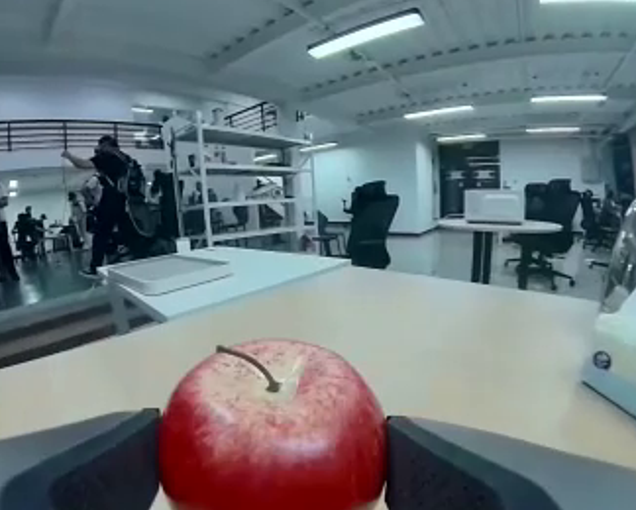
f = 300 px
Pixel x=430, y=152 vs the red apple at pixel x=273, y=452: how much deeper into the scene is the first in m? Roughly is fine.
5.3

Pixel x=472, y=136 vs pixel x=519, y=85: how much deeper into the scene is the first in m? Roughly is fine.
1.1

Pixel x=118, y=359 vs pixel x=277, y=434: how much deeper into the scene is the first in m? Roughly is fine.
0.3

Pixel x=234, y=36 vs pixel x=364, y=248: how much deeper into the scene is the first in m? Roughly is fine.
0.4

